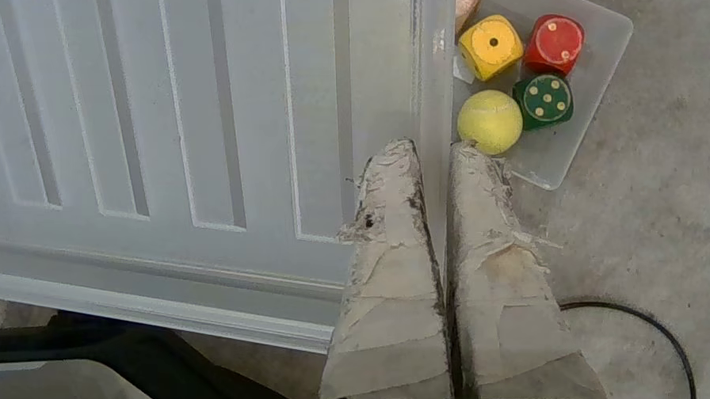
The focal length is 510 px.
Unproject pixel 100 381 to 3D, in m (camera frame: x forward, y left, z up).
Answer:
(0.339, 0.164, -0.117)

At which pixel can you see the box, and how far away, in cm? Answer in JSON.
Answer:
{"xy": [592, 100], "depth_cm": 46.6}

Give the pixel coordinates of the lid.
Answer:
(156, 61)

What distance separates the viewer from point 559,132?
0.507 meters

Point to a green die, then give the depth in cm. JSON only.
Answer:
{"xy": [543, 100], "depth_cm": 48.9}

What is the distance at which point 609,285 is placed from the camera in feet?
1.763

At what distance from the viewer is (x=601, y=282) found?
53.8cm

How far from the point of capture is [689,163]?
520mm

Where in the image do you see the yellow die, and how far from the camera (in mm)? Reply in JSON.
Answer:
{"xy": [491, 46], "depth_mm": 495}

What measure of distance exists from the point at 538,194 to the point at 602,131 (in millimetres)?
97

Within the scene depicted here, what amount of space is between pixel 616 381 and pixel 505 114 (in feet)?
1.047

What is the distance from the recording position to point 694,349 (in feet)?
1.739

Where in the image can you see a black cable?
(677, 344)

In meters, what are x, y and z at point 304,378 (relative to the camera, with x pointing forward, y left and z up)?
(0.584, 0.057, -0.202)

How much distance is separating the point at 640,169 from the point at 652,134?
0.040 meters

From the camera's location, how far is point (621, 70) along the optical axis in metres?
0.526

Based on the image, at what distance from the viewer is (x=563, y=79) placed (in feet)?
1.631

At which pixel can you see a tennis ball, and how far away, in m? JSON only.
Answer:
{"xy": [489, 121], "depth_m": 0.492}

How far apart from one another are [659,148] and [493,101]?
0.198 m

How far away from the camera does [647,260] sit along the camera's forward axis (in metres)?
0.531
